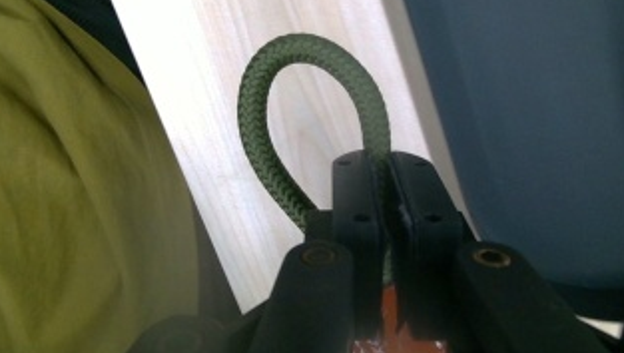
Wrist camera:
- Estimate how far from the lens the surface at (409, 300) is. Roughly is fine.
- about 8 centimeters
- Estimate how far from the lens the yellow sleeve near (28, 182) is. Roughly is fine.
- about 28 centimeters
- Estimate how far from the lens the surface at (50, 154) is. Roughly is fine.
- about 28 centimeters
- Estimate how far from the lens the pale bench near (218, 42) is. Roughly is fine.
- about 22 centimeters
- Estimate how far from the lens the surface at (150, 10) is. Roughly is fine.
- about 22 centimeters
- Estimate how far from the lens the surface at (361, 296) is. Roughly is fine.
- about 8 centimeters
